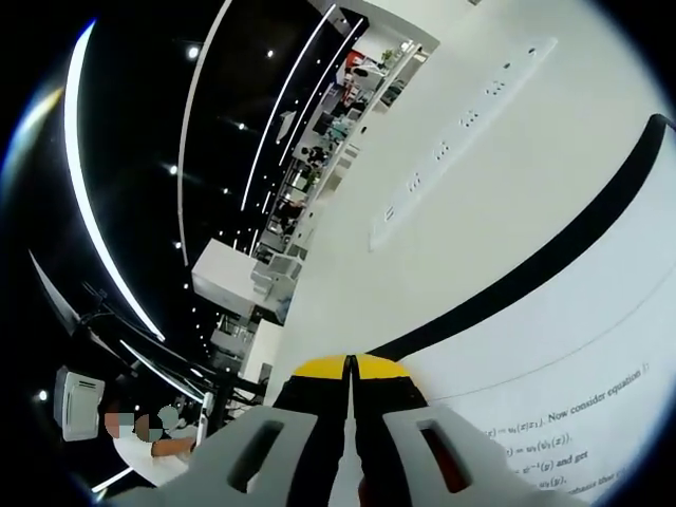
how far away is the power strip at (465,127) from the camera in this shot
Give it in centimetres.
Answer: 13.1
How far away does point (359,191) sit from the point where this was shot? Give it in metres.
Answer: 0.375
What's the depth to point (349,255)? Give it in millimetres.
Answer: 269
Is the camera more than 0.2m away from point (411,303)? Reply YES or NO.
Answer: NO
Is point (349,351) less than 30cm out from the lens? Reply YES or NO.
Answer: YES
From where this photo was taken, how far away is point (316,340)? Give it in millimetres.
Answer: 239
